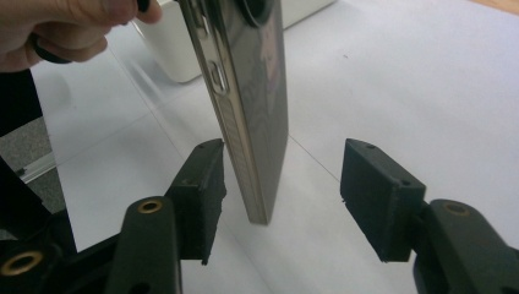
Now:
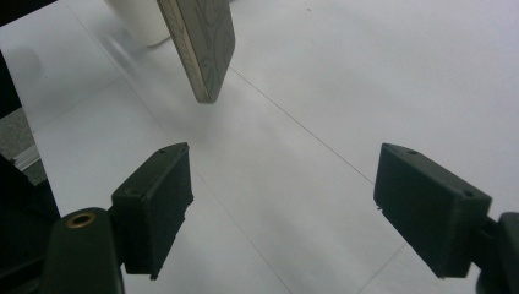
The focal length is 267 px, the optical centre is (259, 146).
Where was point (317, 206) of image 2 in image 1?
[361, 279]
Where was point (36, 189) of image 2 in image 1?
[52, 217]
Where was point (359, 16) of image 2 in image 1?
[396, 66]
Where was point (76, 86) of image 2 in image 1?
[104, 118]
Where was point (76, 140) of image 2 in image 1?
[101, 178]
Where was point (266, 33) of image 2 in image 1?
[300, 77]
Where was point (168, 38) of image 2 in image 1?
[199, 76]
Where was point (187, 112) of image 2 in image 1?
hidden
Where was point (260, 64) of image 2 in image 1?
[294, 110]
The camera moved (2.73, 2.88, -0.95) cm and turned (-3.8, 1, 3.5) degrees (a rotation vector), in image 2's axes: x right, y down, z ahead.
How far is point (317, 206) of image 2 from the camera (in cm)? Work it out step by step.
Same point in image 1: (361, 279)
Lens distortion: small
With the camera's turn undone = (361, 279) rotated by (3.8, -1, -3.5) degrees = (360, 251)
Disparity in y = 251 − 206 = 45 px
Pixels from centre = 251 − 146 = 105 px
Depth = (focal length × move down − pixels from centre × move ahead) / disparity = (267 × 2.88 − 105 × (-0.95)) / 45 = (768.96 − (-99.75)) / 45 = 868.71 / 45 = 19.3 cm
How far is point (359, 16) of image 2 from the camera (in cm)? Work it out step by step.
Same point in image 1: (396, 66)
Lens distortion: small
With the camera's turn undone = (396, 66) rotated by (3.8, -1, -3.5) degrees = (388, 39)
Disparity in x = 388 − 359 = 29 px
Pixels from centre = 388 − 259 = 129 px
Depth = (focal length × move right − pixels from centre × move ahead) / disparity = (267 × 2.73 − 129 × (-0.95)) / 29 = (728.91 − (-122.55)) / 29 = 851.46 / 29 = 29.4 cm
